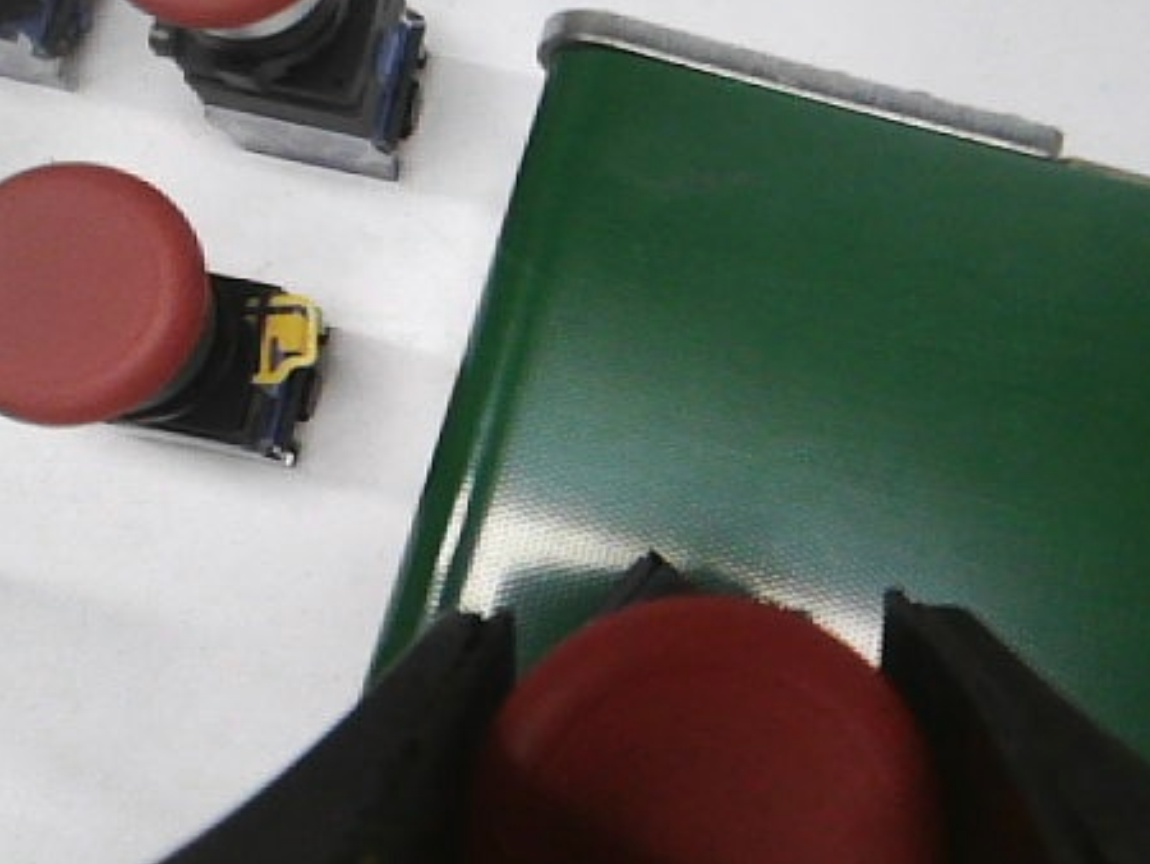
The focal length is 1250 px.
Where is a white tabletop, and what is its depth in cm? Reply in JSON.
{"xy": [106, 591], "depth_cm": 24.2}
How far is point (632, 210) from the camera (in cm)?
18.6
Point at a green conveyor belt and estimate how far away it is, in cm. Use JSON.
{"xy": [969, 438], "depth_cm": 18.2}
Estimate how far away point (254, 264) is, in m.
0.253
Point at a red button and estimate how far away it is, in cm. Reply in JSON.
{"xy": [709, 826], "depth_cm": 9.8}
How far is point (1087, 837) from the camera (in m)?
0.082
